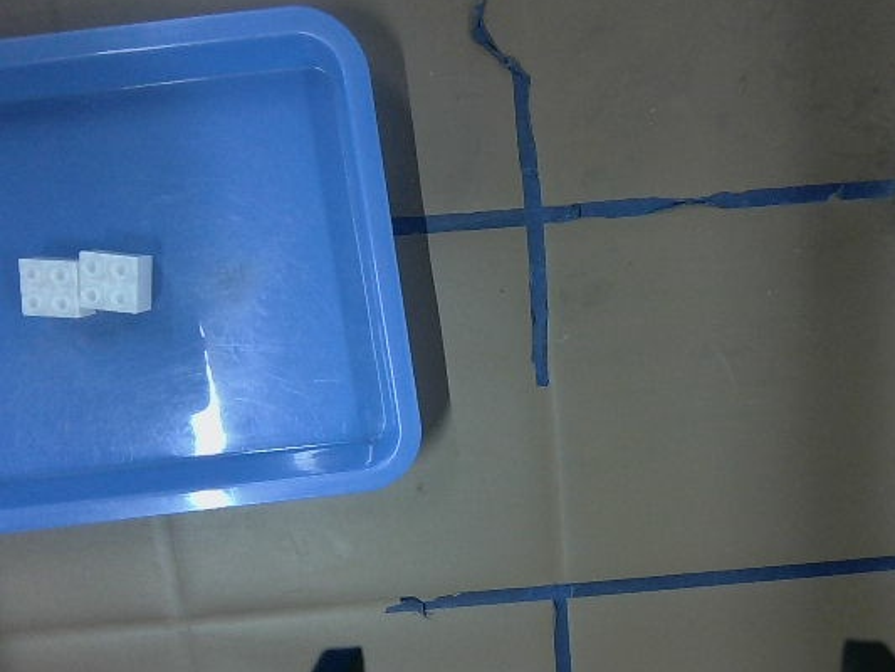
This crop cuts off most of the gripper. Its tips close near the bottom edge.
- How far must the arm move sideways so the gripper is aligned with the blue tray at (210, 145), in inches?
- It comes to 7.8 inches to the left.
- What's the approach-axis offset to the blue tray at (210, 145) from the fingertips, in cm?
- Looks like 29.9 centimeters.
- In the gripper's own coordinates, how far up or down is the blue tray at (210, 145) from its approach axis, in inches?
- Move 6.2 inches up.
